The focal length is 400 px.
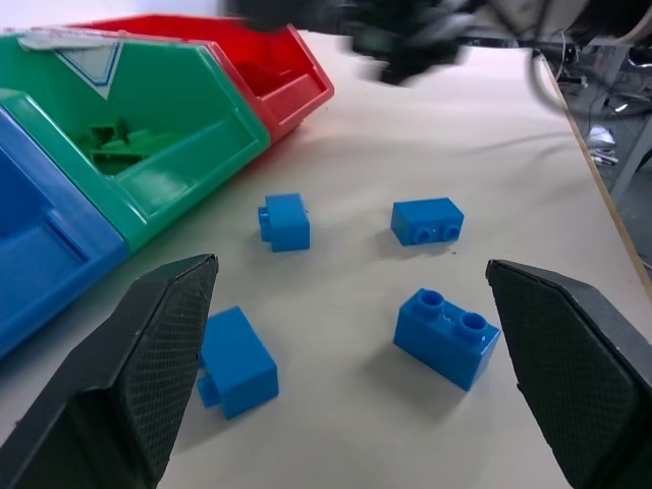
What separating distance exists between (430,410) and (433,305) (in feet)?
0.122

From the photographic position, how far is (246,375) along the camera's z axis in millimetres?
126

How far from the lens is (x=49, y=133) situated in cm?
14.8

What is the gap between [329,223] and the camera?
0.740 feet

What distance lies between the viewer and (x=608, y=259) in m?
0.201

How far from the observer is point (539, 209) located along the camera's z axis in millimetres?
239

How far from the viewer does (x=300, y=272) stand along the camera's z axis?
191 millimetres

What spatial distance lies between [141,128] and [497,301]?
0.259 metres

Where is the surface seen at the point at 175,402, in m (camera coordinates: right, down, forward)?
(-0.027, 0.029, 0.074)

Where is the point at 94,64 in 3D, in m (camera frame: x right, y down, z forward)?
(-0.152, -0.120, 0.262)

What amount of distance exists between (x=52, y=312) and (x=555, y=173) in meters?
0.299

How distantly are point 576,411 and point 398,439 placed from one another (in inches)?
2.68

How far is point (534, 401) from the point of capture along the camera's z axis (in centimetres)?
8.0

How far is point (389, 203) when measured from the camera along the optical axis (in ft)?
0.800

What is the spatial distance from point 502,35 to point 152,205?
258mm

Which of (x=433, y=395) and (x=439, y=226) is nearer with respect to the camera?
(x=433, y=395)

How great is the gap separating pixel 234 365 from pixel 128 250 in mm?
65

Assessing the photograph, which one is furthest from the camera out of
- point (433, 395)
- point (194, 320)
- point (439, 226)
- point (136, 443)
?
point (439, 226)

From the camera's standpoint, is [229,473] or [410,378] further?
[410,378]

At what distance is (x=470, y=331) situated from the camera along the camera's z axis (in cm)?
13.4

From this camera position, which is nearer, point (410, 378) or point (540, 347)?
point (540, 347)

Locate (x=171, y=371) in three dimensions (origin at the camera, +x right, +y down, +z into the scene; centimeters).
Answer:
(-2.8, 2.2, 7.2)

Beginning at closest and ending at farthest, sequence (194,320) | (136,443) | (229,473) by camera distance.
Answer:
1. (136,443)
2. (194,320)
3. (229,473)
